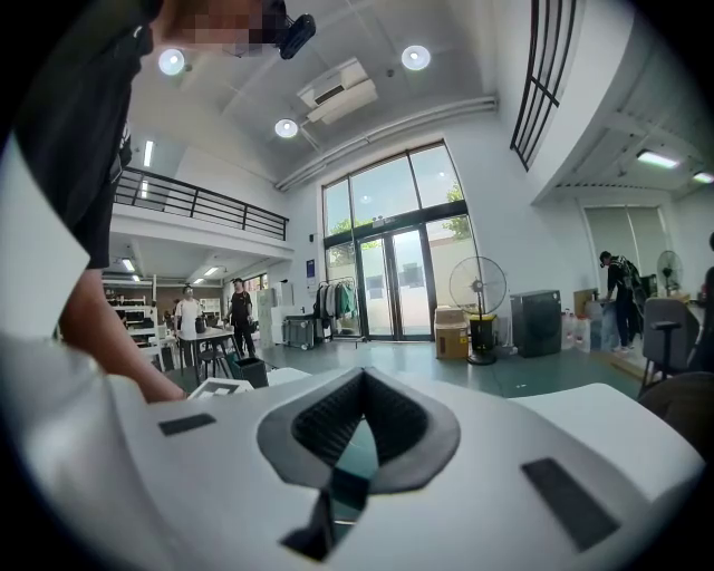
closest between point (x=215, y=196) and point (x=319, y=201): point (x=215, y=196)
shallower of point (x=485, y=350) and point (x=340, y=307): point (x=485, y=350)
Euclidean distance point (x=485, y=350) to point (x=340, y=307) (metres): 2.91
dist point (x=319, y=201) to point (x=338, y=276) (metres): 2.35
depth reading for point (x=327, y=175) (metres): 4.41
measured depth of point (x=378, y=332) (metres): 3.92
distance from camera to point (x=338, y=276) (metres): 4.48
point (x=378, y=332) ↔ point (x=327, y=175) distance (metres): 4.59
